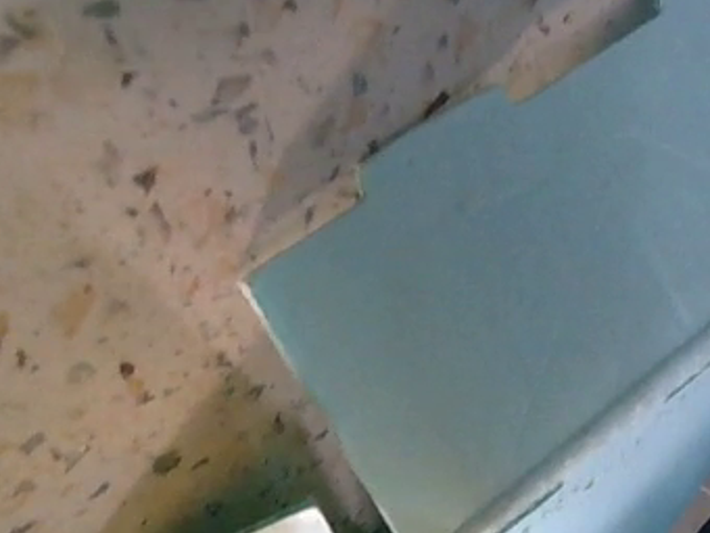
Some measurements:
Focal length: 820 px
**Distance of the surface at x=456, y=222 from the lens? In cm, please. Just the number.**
8.6

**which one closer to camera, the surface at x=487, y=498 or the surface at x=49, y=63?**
surface at x=49, y=63

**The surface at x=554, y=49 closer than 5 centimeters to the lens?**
Nope

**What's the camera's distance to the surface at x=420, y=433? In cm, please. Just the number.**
8.6

